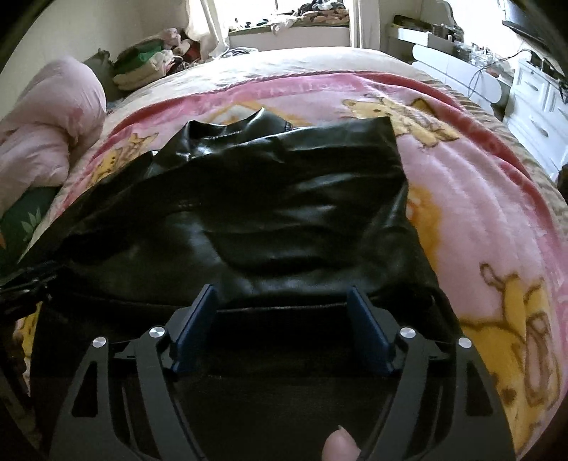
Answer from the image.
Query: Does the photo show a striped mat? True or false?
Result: false
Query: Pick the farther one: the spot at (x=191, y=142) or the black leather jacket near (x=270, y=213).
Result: spot at (x=191, y=142)
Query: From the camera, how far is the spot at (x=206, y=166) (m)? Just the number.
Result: 0.198
